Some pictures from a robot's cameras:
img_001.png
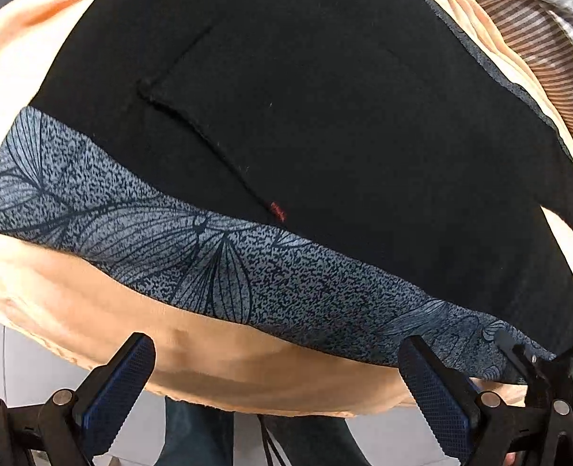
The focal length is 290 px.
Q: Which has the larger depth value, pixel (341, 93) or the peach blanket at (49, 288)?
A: Pixel (341, 93)
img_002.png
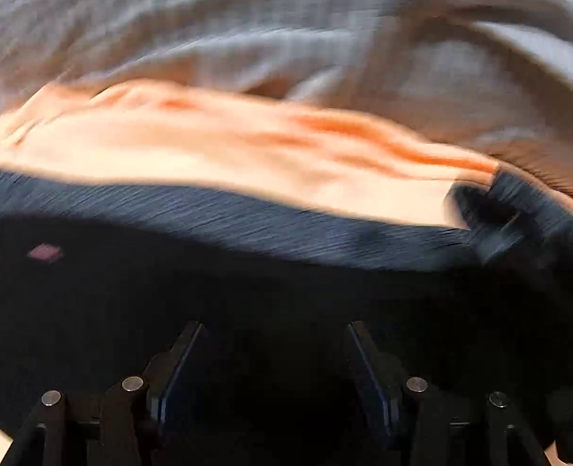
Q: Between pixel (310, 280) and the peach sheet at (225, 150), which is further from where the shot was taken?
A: The peach sheet at (225, 150)
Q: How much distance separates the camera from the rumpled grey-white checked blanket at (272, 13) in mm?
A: ~139 millimeters
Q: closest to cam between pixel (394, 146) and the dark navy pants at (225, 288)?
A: The dark navy pants at (225, 288)
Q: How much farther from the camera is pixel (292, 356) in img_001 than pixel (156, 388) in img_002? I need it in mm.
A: 79 millimeters
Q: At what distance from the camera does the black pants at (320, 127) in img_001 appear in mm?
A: ~119 millimeters
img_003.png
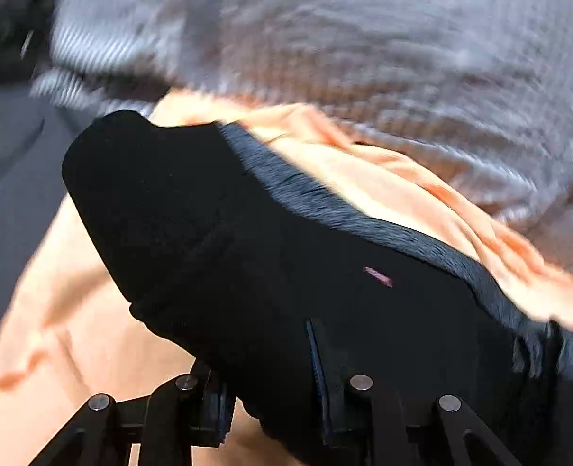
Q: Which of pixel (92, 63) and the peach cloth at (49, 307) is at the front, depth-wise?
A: The peach cloth at (49, 307)
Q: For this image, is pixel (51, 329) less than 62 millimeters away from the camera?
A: No
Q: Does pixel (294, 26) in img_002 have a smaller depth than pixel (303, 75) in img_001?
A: No
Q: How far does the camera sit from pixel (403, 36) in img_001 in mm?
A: ~161 millimeters
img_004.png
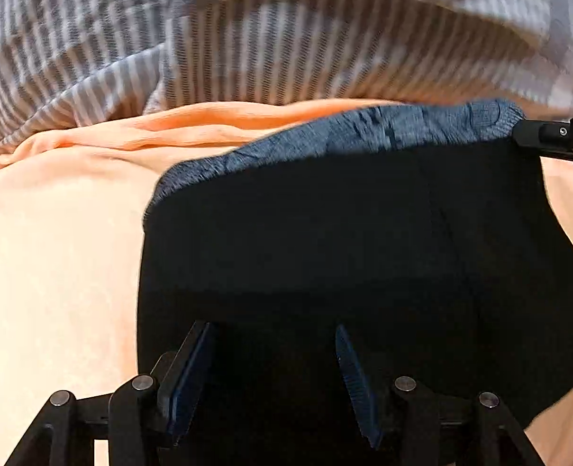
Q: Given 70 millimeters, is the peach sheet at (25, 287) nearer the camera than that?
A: No
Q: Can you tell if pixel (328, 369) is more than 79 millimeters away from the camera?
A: Yes
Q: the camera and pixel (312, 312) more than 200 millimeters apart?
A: No
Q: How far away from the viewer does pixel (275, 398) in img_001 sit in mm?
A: ~158 millimeters
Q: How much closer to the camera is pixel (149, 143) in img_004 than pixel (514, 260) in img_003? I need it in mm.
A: 61 millimeters
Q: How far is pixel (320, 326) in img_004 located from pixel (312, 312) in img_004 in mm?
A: ~7 millimeters
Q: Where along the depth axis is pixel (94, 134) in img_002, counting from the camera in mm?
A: ~170 millimeters
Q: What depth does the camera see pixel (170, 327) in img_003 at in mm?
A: ~76 millimeters
